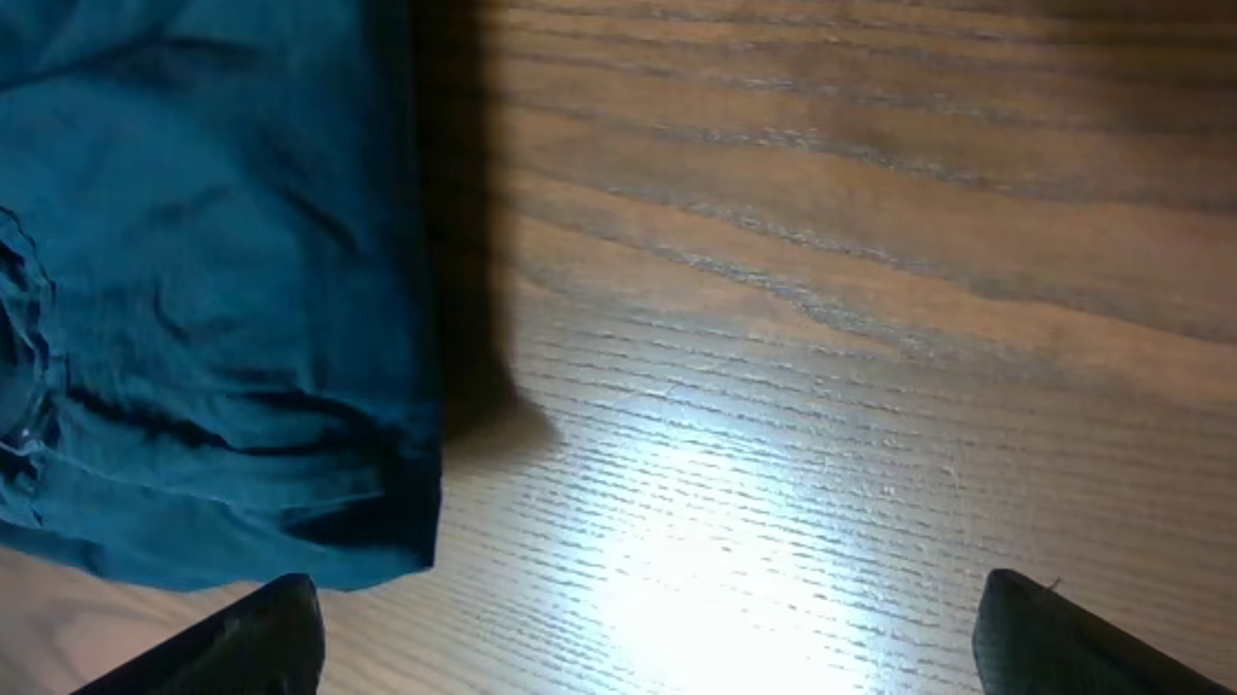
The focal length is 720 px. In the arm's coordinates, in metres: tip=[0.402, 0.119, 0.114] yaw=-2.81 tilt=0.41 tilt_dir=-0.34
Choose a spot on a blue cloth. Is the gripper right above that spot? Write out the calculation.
Blue cloth: pixel (186, 293)
Going straight down, the gripper lands at: (784, 416)
Gap right in the image ≈ -0.169 m
Gap up in the image ≈ 0.036 m
Image right, in the arm's axes = (cos(yaw), sin(yaw)) = (cos(-2.81), sin(-2.81)) = (-0.946, -0.326)
Image up, in the arm's axes = (-sin(yaw), cos(yaw)) = (0.326, -0.946)
Move = gap right × image right + gap up × image up = -0.169 × (-0.946, -0.326) + 0.036 × (0.326, -0.946) = (0.172, 0.021) m
Goal = tip + move = (0.402, 0.119) + (0.172, 0.021) = (0.574, 0.140) m
Distance to move = √(0.172² + 0.021²) = 0.173 m
Lined up (within 0.02 m)? 0.173 ≥ 0.02, so no
